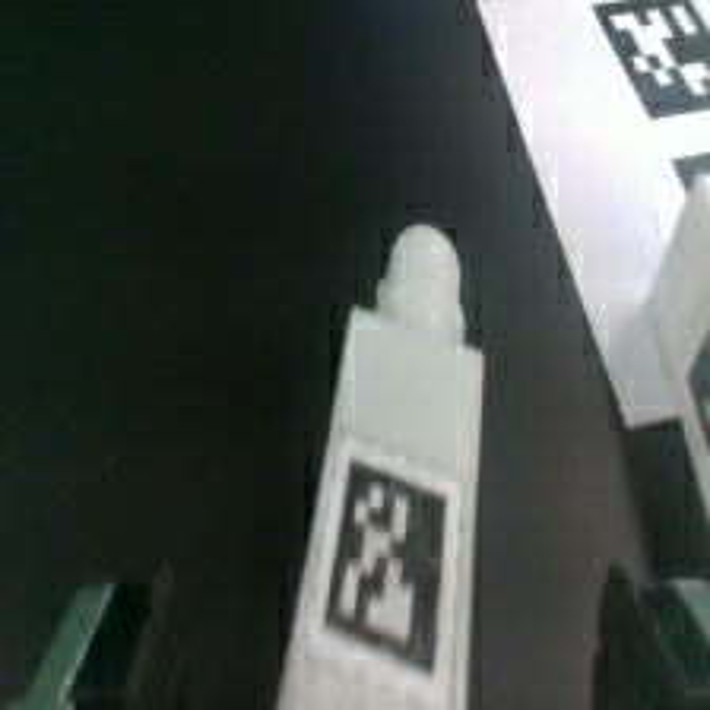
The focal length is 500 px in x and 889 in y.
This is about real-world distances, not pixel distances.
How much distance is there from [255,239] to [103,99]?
0.073m

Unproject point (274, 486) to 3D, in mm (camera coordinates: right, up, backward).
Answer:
(-22, -20, -130)

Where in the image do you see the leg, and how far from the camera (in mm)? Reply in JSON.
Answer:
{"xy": [394, 508], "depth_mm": 95}

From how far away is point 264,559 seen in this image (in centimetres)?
12.3

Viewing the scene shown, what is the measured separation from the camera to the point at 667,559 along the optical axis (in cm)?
12.6

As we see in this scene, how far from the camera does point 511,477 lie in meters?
0.133

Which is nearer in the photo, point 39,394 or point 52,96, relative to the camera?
point 39,394

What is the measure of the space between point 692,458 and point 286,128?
14.1 cm

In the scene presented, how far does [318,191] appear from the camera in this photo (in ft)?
0.565

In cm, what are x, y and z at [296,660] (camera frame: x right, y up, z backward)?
(-1.1, -2.9, -8.4)

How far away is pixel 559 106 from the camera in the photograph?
194 millimetres

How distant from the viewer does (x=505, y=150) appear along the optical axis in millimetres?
183

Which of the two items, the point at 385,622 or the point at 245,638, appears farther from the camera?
the point at 245,638

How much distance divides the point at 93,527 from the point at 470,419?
93 millimetres

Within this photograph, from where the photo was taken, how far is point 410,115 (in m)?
0.189

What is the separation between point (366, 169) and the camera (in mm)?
177

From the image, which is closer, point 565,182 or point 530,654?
point 530,654
